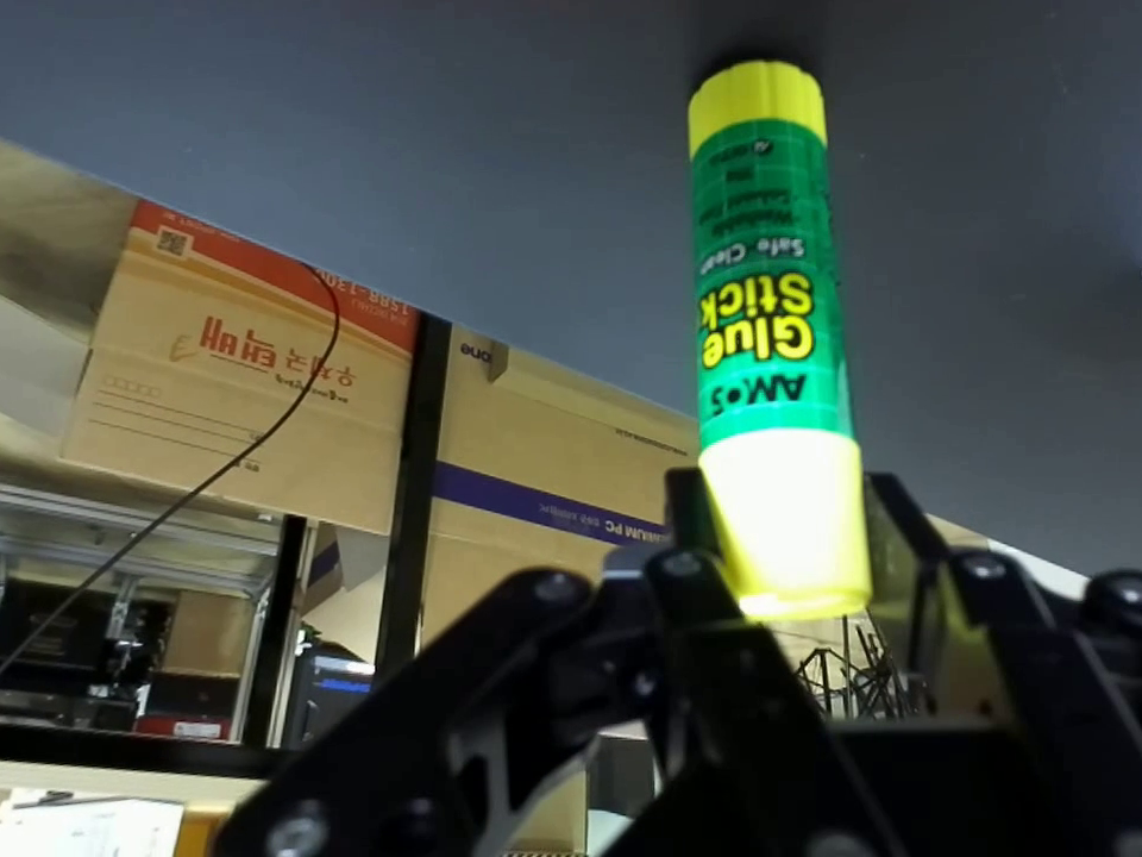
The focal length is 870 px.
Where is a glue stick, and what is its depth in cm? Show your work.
Pixel: (770, 273)
Edges: (699, 348), (842, 333)
Apparent size = √((842 − 699)² + (348 − 333)²) = 144 px
Actual size ≈ 2.8 cm
Distance = focal length × actual size / apparent size = 870 × 2.8 / 144 = 16.9 cm
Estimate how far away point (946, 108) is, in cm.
20.4
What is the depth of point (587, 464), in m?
1.504
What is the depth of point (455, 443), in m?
1.355
